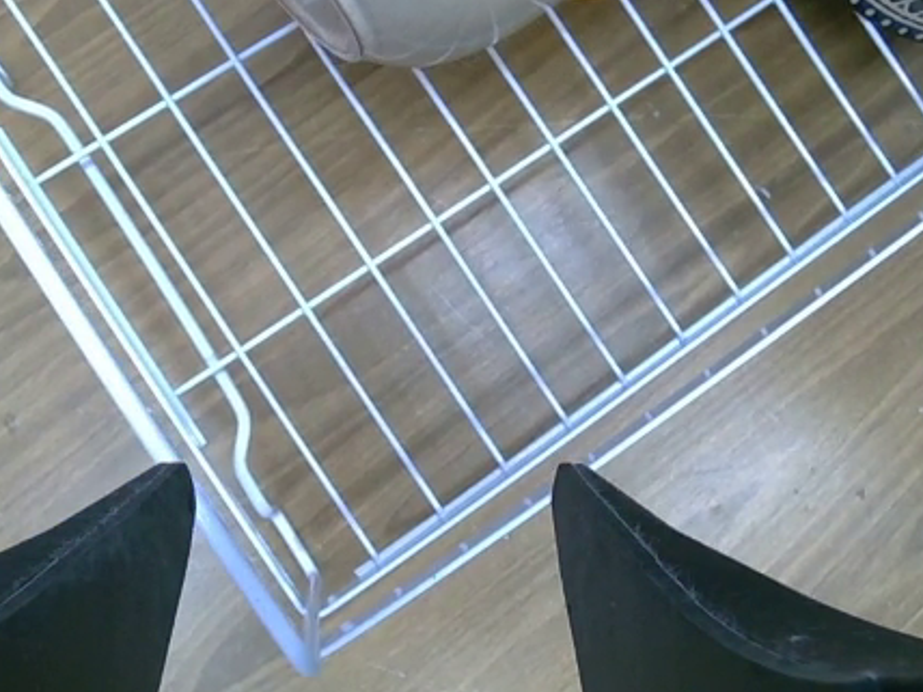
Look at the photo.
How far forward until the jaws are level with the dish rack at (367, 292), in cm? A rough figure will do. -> 16
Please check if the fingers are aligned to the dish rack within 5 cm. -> nope
